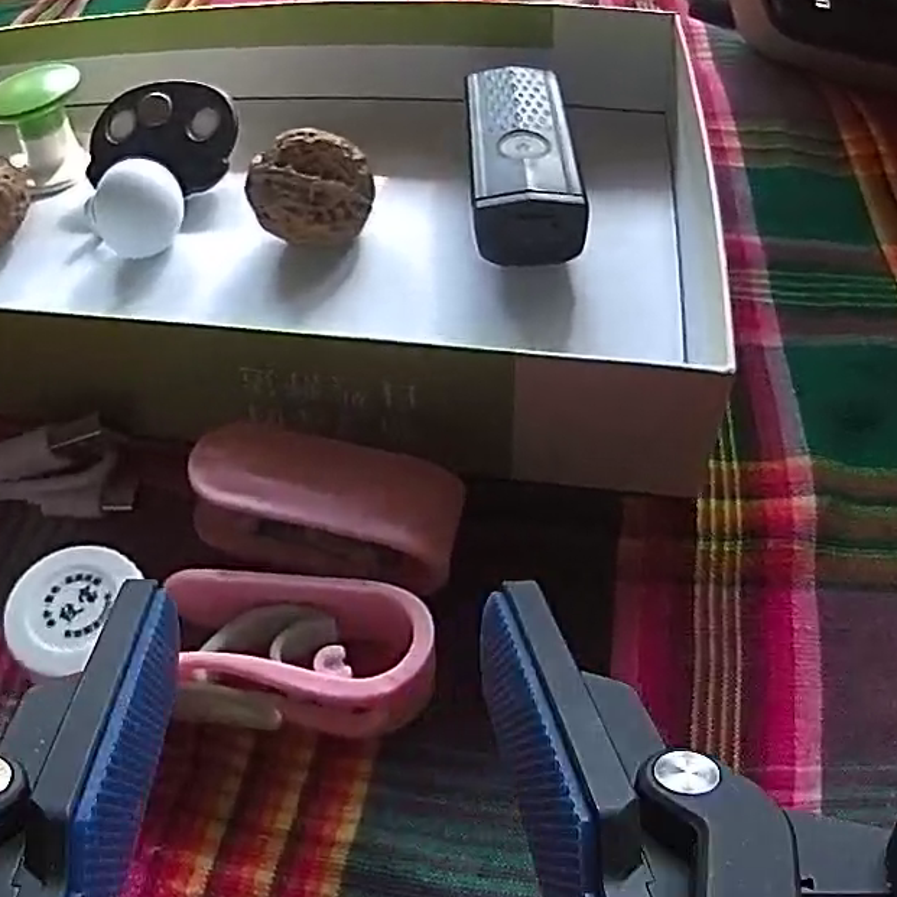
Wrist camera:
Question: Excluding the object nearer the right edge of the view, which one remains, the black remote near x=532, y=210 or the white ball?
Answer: the white ball

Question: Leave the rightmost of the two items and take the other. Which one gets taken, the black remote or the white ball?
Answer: the white ball

